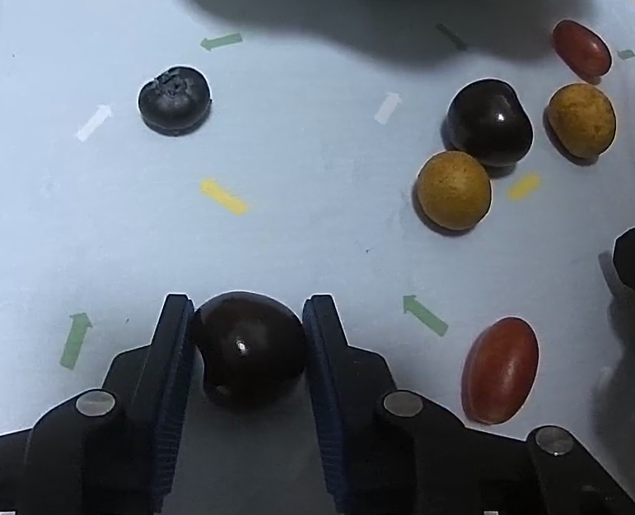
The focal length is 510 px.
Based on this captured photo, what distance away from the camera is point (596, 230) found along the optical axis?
0.530ft

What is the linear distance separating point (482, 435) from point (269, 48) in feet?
0.465

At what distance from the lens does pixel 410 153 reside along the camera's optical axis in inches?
6.28

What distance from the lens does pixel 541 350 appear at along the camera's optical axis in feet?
0.473

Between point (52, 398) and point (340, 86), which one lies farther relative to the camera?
point (340, 86)

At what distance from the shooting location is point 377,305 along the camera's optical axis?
0.141m

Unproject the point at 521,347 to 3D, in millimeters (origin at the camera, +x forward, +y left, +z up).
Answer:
(128, -56, -26)

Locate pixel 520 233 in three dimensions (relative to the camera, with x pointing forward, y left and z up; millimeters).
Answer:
(156, -67, 6)

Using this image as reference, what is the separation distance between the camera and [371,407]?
0.083 metres

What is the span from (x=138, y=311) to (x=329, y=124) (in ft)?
0.271

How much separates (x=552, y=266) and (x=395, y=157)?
2.50 inches

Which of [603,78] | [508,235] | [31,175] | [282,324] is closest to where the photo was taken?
[282,324]

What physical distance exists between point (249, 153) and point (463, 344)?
8.5 centimetres

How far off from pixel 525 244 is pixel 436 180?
41 millimetres

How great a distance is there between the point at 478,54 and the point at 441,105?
35mm

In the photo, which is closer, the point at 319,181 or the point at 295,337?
the point at 295,337

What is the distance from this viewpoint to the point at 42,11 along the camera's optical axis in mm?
154

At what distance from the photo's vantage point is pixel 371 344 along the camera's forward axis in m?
0.137

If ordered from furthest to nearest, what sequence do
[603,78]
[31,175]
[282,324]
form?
[603,78]
[31,175]
[282,324]

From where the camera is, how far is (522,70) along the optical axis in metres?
0.182

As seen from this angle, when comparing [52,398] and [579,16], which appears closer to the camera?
[52,398]

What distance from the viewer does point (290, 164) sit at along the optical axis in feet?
0.495

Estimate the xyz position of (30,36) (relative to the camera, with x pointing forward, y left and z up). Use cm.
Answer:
(15.0, 10.4, 7.9)
